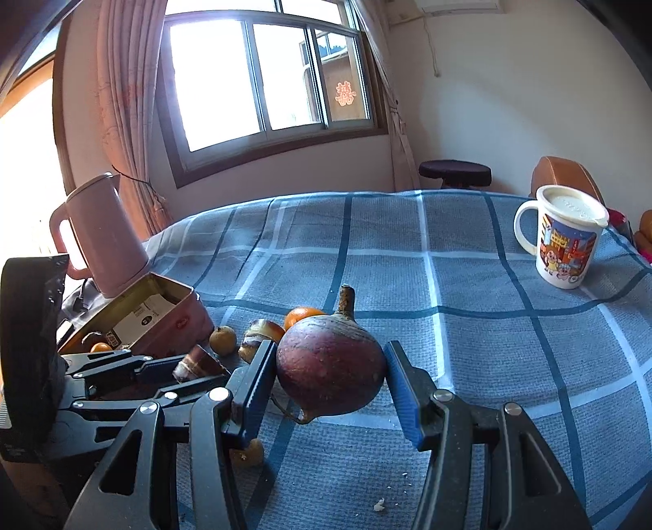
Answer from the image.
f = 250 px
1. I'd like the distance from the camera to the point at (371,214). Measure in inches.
I'd estimate 12.9 in.
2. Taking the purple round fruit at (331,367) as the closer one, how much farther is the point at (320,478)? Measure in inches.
0.8 in, approximately.
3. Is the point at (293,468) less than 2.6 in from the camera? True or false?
False
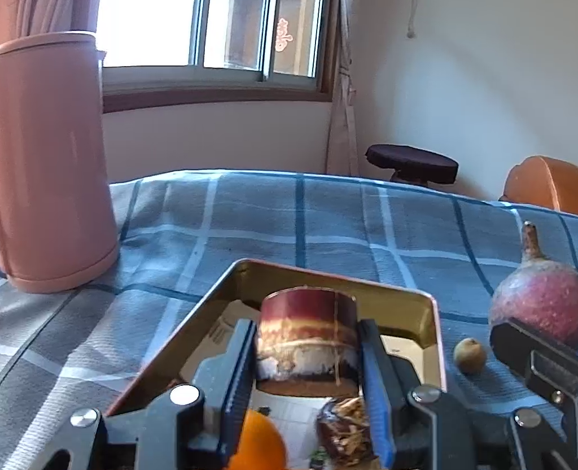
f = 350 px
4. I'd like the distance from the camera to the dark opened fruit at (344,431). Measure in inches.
I'd estimate 5.8 in.
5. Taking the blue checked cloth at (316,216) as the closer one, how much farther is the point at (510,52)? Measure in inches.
54.4 in, approximately.
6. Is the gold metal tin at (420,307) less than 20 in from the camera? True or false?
True
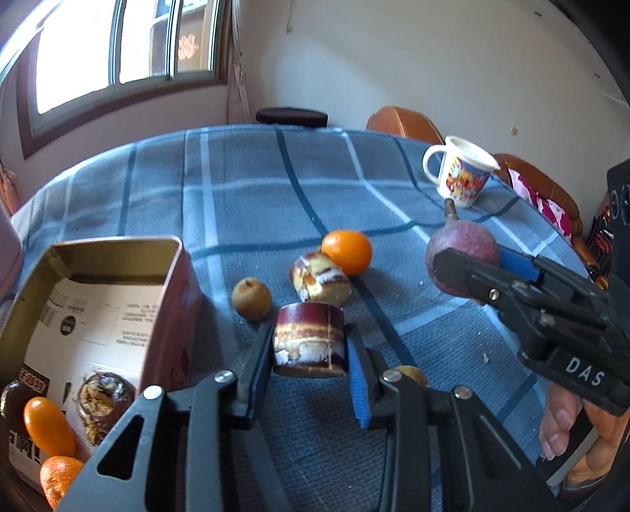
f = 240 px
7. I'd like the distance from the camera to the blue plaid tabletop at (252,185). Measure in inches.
I'd estimate 10.0 in.
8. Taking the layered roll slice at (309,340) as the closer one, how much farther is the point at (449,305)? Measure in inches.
3.2 in, approximately.
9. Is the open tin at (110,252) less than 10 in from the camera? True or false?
True
